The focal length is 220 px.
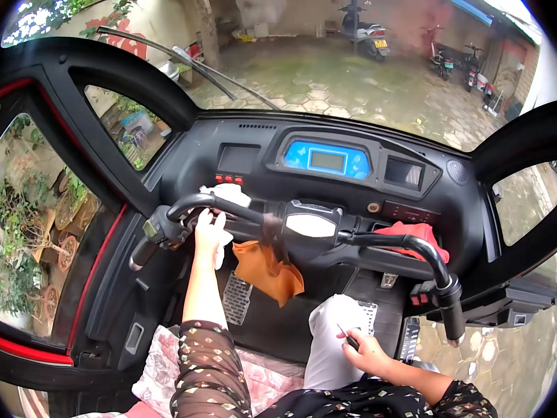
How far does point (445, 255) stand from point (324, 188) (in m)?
0.382

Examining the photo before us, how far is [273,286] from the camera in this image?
1.847ft

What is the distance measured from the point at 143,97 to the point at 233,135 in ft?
0.987

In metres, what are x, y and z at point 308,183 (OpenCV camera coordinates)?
(0.079, -0.069, 0.567)

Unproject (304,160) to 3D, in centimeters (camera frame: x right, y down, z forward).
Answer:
(6.7, -12.5, 54.0)

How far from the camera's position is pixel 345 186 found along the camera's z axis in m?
0.534

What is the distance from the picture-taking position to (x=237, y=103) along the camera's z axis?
2.372 metres

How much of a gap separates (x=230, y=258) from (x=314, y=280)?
0.429 m

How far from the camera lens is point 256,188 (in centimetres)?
60.6

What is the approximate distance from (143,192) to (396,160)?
677 millimetres

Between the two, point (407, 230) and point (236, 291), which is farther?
point (236, 291)

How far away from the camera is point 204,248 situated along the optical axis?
1.306ft

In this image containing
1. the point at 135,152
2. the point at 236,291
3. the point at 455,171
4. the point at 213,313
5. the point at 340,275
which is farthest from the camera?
the point at 135,152

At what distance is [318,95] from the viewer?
2210mm

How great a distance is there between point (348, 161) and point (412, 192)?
18.7 cm

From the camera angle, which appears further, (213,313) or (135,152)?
(135,152)

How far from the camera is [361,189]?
517mm

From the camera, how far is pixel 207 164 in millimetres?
594

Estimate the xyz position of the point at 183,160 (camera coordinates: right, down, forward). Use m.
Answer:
(-0.282, -0.148, 0.585)

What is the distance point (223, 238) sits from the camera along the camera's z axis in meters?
0.439

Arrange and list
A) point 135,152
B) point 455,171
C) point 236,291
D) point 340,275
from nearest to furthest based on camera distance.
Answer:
point 455,171 < point 340,275 < point 236,291 < point 135,152

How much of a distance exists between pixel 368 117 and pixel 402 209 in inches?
73.05
